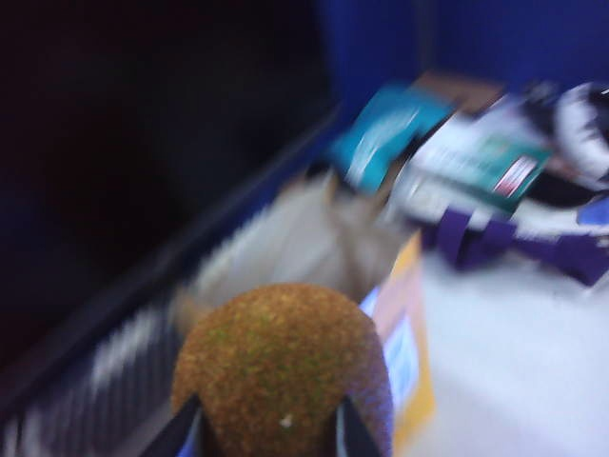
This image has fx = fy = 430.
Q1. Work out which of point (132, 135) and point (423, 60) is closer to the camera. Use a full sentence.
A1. Of the two, point (132, 135) and point (423, 60), the one nearest the camera is point (132, 135).

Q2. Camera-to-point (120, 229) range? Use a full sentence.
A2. Point (120, 229) lies at roughly 43 centimeters from the camera.

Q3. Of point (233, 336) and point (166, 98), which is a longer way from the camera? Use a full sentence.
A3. As for point (233, 336) and point (166, 98), the farther away is point (166, 98).

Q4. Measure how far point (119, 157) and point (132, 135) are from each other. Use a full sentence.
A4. The real-world distance between point (119, 157) and point (132, 135) is approximately 2 centimeters.

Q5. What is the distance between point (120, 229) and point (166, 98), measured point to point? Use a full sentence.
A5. Point (166, 98) lies at a distance from point (120, 229) of about 14 centimeters.

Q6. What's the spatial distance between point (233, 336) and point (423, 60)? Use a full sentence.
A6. A string stretched from point (233, 336) to point (423, 60) would measure 98 centimeters.

